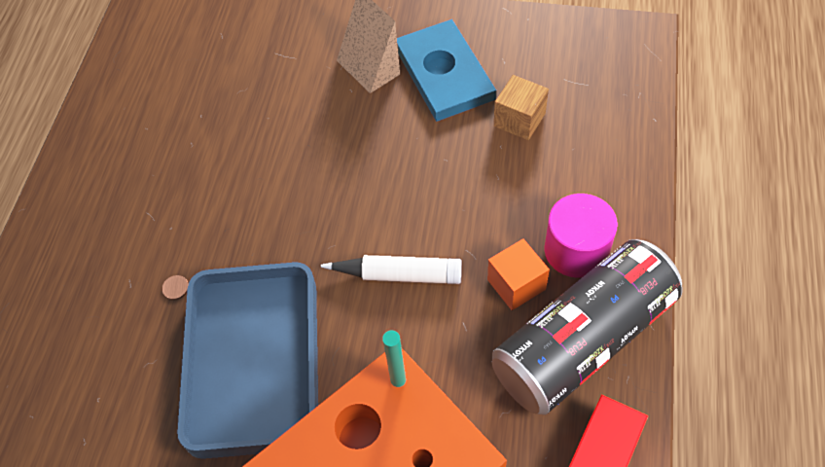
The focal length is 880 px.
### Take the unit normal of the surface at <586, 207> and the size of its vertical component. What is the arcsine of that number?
90 degrees.

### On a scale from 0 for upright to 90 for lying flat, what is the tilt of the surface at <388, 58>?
0 degrees.

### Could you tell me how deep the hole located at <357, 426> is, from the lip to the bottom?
2.5 cm.

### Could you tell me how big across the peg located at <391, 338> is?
1.0 cm.

